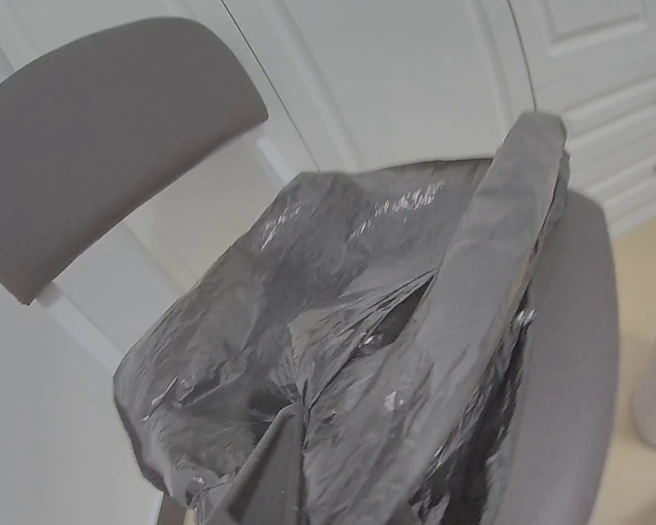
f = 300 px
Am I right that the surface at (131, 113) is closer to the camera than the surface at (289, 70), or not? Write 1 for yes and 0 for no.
1

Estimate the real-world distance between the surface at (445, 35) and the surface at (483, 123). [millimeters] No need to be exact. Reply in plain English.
Estimated: 160 millimetres.

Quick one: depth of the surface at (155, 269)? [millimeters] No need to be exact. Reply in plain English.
Its depth is about 611 millimetres.

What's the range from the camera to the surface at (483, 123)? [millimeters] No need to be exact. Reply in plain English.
458 millimetres from the camera.

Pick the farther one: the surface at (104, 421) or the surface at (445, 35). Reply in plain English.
The surface at (104, 421), by depth.

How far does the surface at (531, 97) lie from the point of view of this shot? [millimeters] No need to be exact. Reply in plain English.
Maybe 426 millimetres.

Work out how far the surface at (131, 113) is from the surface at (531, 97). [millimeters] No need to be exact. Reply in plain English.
Best guess: 602 millimetres.

